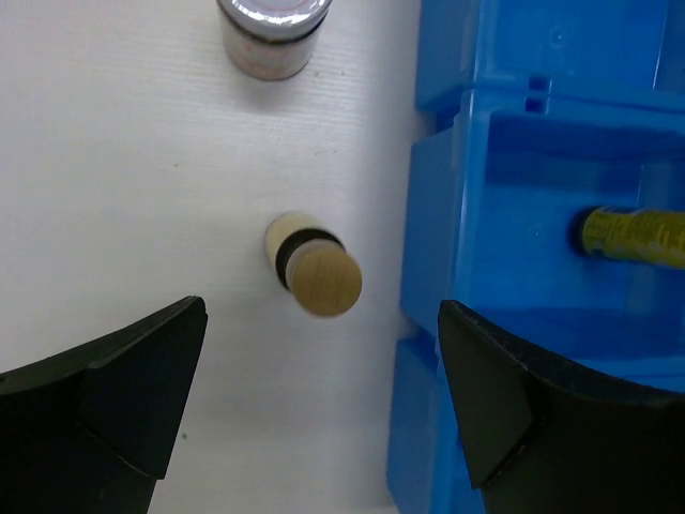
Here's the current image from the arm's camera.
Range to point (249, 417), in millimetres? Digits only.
324
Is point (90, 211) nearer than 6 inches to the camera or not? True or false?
false
